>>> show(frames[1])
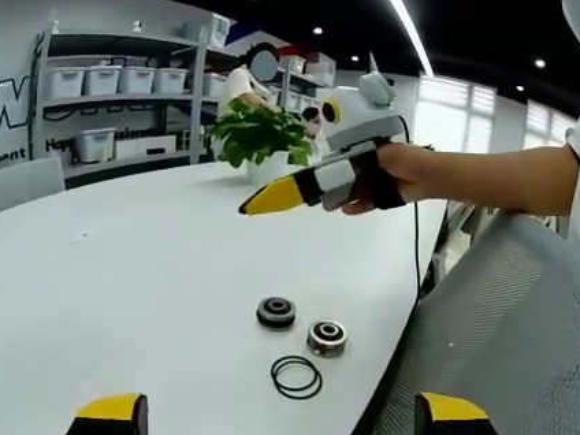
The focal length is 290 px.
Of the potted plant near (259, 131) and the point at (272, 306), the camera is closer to the point at (272, 306).
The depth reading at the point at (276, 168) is 99.6 centimetres.
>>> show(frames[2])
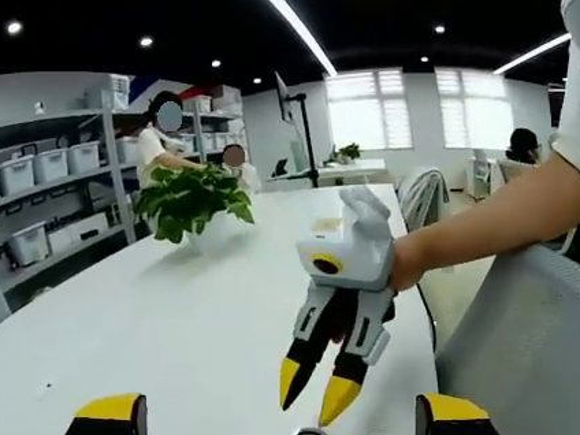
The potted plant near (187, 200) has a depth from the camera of 81.7 centimetres.
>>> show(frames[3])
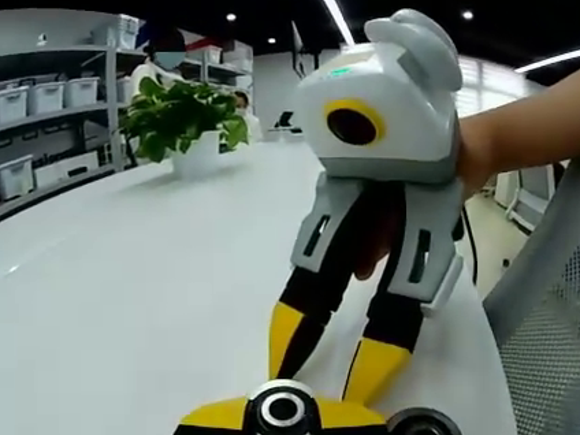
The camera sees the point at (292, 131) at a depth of 201.3 centimetres.
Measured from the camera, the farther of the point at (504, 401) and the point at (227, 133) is the point at (227, 133).
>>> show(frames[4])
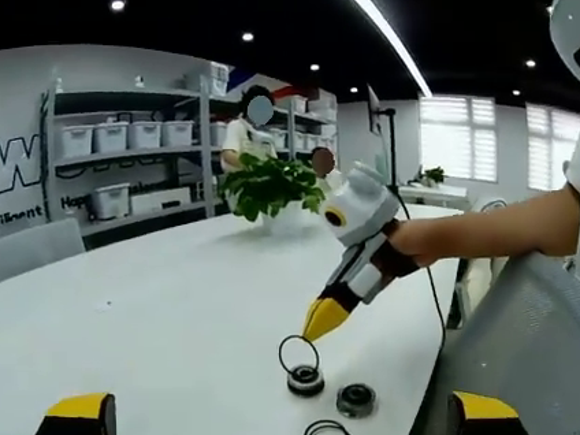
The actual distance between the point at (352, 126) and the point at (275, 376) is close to 621.9 centimetres.
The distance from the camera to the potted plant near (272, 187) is 96.3 centimetres.
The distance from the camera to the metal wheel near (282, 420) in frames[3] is 10.1 centimetres.
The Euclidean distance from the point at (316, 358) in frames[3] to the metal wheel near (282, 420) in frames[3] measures 6.5 centimetres.
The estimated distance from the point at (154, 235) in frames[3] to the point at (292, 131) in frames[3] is 177.7 centimetres.
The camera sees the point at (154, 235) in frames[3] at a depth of 36.6 centimetres.
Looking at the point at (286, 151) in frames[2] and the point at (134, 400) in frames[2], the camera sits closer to the point at (134, 400) in frames[2].
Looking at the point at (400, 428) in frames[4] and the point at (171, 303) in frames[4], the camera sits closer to the point at (400, 428) in frames[4].
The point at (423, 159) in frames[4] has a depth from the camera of 543.1 centimetres.
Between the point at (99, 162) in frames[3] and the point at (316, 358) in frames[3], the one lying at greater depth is the point at (99, 162) in frames[3].
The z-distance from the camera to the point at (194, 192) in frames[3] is 59.5 centimetres.
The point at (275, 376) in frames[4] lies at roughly 31.3 centimetres from the camera.
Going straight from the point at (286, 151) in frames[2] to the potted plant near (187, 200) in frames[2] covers 526.8 centimetres.
